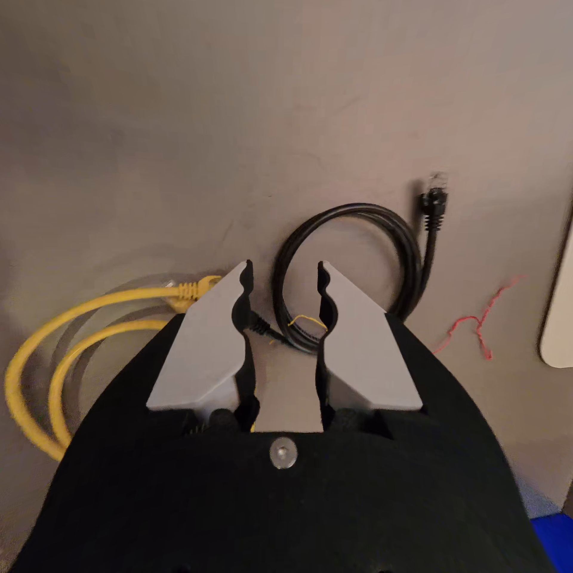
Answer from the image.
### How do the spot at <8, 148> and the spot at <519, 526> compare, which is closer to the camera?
the spot at <519, 526>

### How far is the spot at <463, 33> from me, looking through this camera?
0.161m

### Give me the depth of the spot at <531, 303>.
0.218m

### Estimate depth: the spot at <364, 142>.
0.167m

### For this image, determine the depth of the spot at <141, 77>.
0.140m

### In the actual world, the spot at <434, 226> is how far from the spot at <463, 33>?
0.129m

